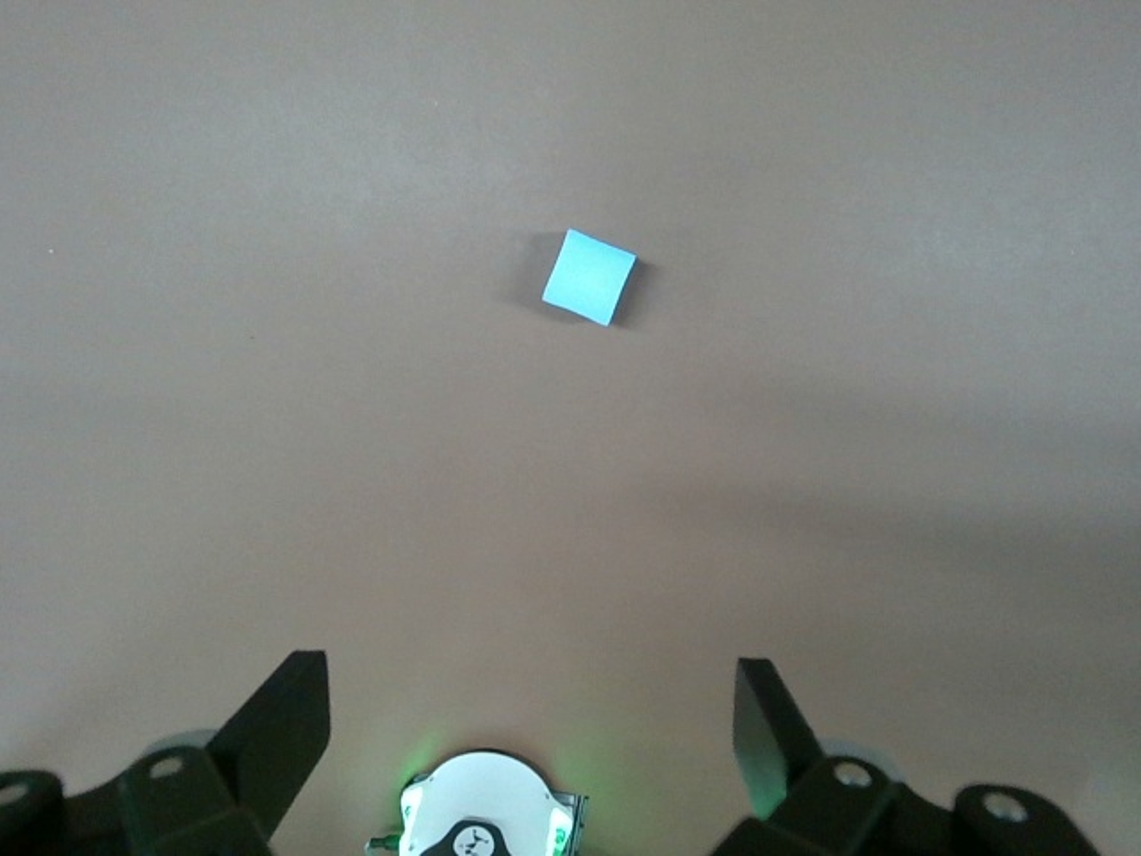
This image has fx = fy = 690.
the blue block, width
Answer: 2.3in
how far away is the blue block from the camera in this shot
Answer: 22.0in
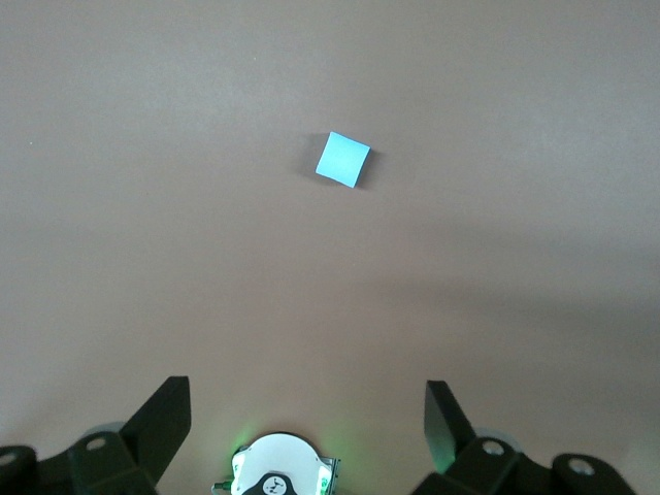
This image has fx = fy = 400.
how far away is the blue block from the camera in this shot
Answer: 22.1in
